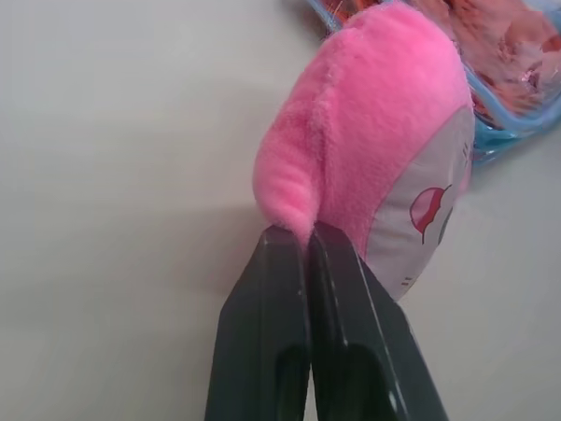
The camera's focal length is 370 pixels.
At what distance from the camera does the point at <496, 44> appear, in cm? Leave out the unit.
21.0
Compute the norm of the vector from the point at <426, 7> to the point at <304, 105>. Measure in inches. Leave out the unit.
6.3
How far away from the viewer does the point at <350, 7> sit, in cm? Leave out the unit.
19.2
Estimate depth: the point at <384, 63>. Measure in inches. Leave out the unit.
3.5
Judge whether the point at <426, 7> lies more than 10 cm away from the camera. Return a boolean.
True
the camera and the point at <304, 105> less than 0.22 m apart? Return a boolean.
True
